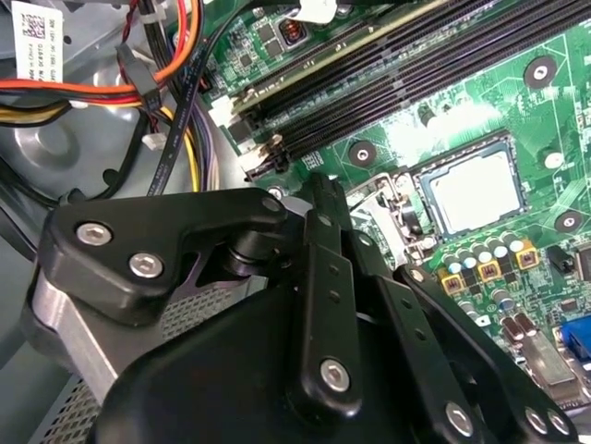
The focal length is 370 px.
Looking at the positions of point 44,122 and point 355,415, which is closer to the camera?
point 355,415

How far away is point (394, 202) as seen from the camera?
0.170 m

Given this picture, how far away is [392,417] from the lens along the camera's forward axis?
0.225 feet

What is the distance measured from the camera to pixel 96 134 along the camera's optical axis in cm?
17.2

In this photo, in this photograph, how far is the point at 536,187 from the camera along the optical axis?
0.546 ft

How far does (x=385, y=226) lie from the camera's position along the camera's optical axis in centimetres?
17.7

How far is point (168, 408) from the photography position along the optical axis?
2.09 inches

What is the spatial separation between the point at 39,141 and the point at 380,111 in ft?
0.529

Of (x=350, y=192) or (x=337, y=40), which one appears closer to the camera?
(x=337, y=40)

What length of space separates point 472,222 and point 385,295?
0.318 ft

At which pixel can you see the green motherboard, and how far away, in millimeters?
[517,103], 149 millimeters

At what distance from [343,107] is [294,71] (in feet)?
0.105

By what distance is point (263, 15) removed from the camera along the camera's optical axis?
0.447 ft

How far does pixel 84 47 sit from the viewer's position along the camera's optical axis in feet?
0.489

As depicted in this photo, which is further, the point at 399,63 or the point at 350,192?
the point at 350,192

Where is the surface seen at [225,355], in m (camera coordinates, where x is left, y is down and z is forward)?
(0.012, 0.024, 0.066)

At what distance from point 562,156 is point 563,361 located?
0.109m

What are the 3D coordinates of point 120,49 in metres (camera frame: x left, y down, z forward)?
(0.051, -0.050, 0.106)
